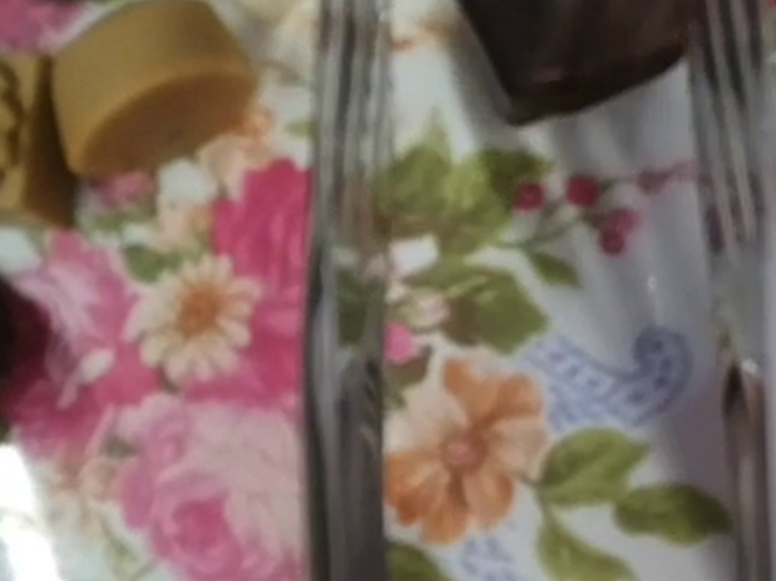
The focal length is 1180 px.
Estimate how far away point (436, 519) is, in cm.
15.6
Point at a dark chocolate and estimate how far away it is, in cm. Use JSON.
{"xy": [580, 21], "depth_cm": 13.3}
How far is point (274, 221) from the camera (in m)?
0.156
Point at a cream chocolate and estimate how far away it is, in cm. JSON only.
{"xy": [158, 79], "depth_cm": 13.6}
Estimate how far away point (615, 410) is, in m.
0.156
